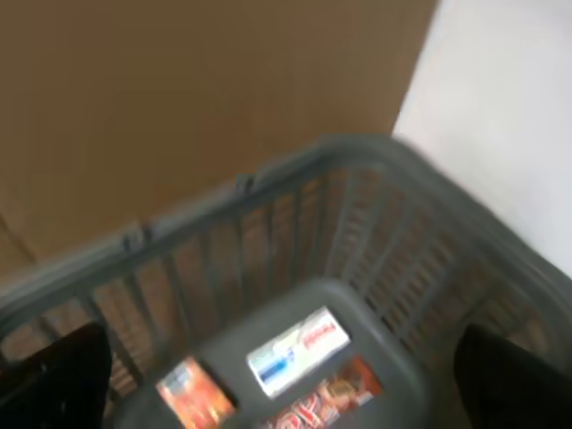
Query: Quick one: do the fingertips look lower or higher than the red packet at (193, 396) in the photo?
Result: In the photo, the fingertips appear higher than the red packet at (193, 396).
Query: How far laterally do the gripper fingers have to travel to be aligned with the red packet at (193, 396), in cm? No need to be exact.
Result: Around 10 cm to the left.
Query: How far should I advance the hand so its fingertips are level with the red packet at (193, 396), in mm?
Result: The red packet at (193, 396) is 248 mm ahead.
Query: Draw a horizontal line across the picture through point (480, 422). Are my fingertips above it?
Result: Yes.
